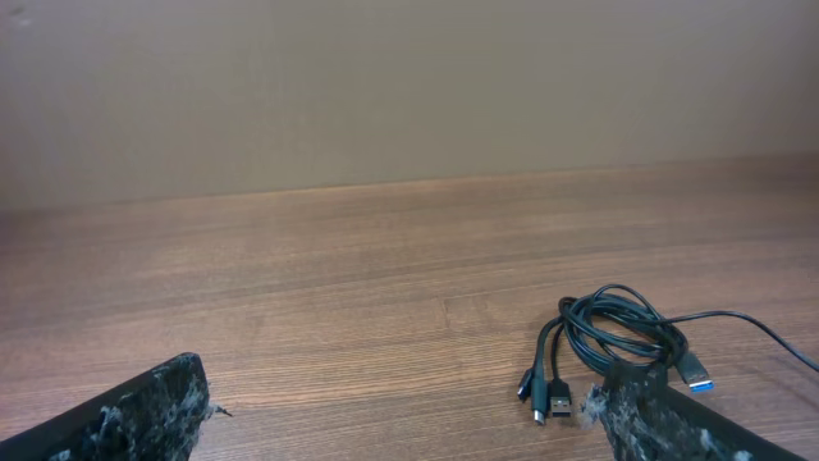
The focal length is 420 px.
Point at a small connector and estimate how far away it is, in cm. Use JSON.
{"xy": [558, 388], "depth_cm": 28.4}
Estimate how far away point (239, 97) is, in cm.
54.4
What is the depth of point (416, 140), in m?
0.60
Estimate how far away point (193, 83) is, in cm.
52.8
